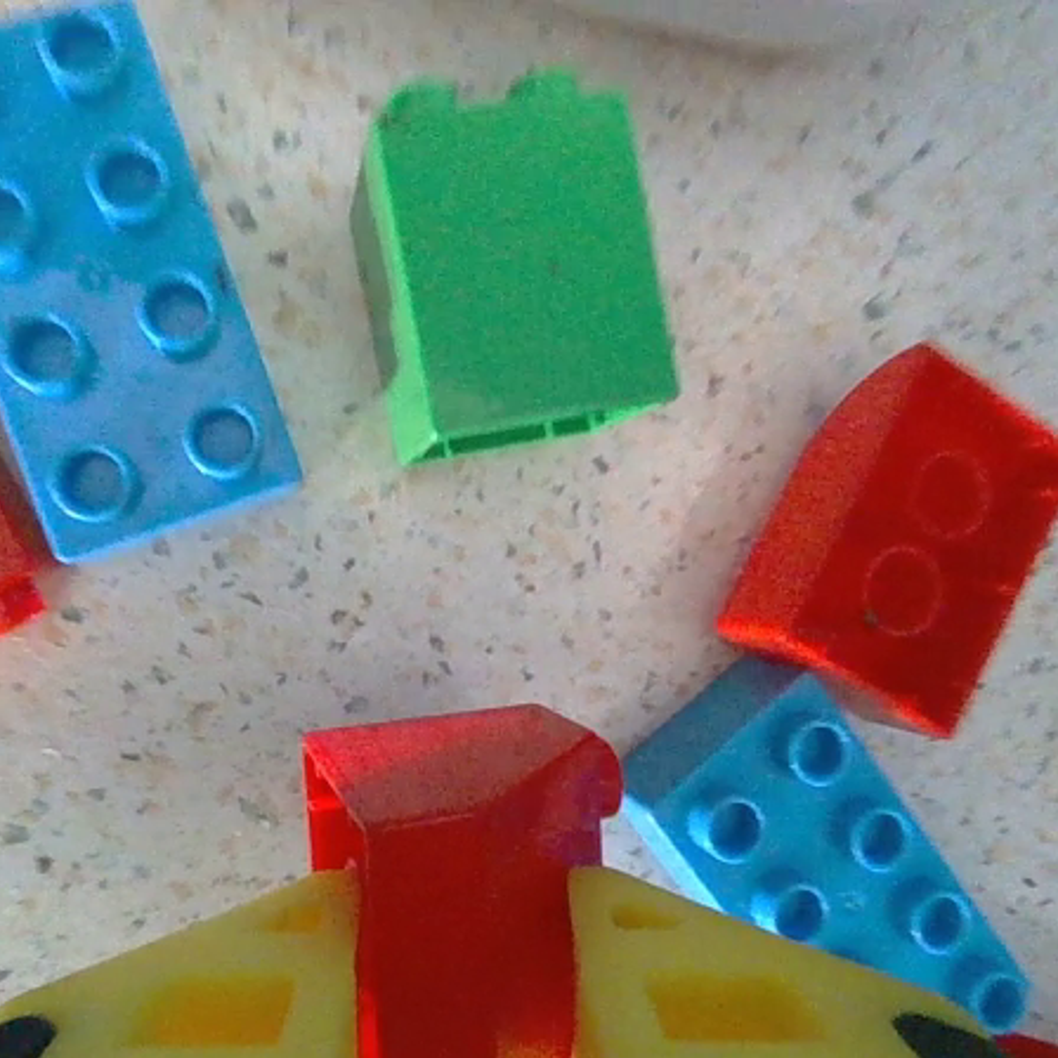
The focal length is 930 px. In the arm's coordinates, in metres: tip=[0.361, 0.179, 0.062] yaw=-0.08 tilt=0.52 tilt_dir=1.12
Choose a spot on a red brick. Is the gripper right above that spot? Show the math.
Red brick: pixel (461, 815)
Spot straight below the gripper: (465, 919)
Offset right in the image ≈ -0.003 m
Offset up in the image ≈ 0.014 m
Image right, in the arm's axes = (cos(yaw), sin(yaw)) = (cos(-0.08), sin(-0.08)) = (0.997, -0.080)
Image up, in the arm's axes = (-sin(yaw), cos(yaw)) = (0.080, 0.997)
Move = offset right × image right + offset up × image up = -0.003 × (0.997, -0.080) + 0.014 × (0.080, 0.997) = (-0.002, 0.014) m
Goal = tip + move = (0.361, 0.179) + (-0.002, 0.014) = (0.359, 0.193) m
Distance to move = √((-0.002)² + 0.014²) = 0.014 m
Lined up (within 0.02 m)? 0.014 < 0.02, so yes
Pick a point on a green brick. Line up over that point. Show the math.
Green brick: pixel (508, 260)
Spot straight below the gripper: (465, 919)
Offset right in the image ≈ 0.009 m
Offset up in the image ≈ 0.072 m
Image right, in the arm's axes = (cos(yaw), sin(yaw)) = (cos(-0.08), sin(-0.08)) = (0.997, -0.080)
Image up, in the arm's axes = (-sin(yaw), cos(yaw)) = (0.080, 0.997)
Move = offset right × image right + offset up × image up = 0.009 × (0.997, -0.080) + 0.072 × (0.080, 0.997) = (0.015, 0.071) m
Goal = tip + move = (0.361, 0.179) + (0.015, 0.071) = (0.376, 0.250) m
Distance to move = √(0.015² + 0.071²) = 0.073 m
Lined up already (within 0.02 m)? 0.073 ≥ 0.02, so no
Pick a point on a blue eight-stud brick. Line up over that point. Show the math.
Blue eight-stud brick: pixel (83, 284)
Spot straight below the gripper: (465, 919)
Offset right in the image ≈ -0.041 m
Offset up in the image ≈ 0.070 m
Image right, in the arm's axes = (cos(yaw), sin(yaw)) = (cos(-0.08), sin(-0.08)) = (0.997, -0.080)
Image up, in the arm's axes = (-sin(yaw), cos(yaw)) = (0.080, 0.997)
Move = offset right × image right + offset up × image up = -0.041 × (0.997, -0.080) + 0.070 × (0.080, 0.997) = (-0.035, 0.073) m
Goal = tip + move = (0.361, 0.179) + (-0.035, 0.073) = (0.326, 0.252) m
Distance to move = √((-0.035)² + 0.073²) = 0.081 m
Lined up already (within 0.02 m)? 0.081 ≥ 0.02, so no
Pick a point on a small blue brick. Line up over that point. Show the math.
Small blue brick: pixel (827, 839)
Spot straight below the gripper: (465, 919)
Offset right in the image ≈ 0.058 m
Offset up in the image ≈ -0.002 m
Image right, in the arm's axes = (cos(yaw), sin(yaw)) = (cos(-0.08), sin(-0.08)) = (0.997, -0.080)
Image up, in the arm's axes = (-sin(yaw), cos(yaw)) = (0.080, 0.997)
Move = offset right × image right + offset up × image up = 0.058 × (0.997, -0.080) + (-0.002) × (0.080, 0.997) = (0.058, -0.007) m
Goal = tip + move = (0.361, 0.179) + (0.058, -0.007) = (0.419, 0.172) m
Distance to move = √(0.058² + (-0.007)²) = 0.058 m
Lined up already (within 0.02 m)? 0.058 ≥ 0.02, so no
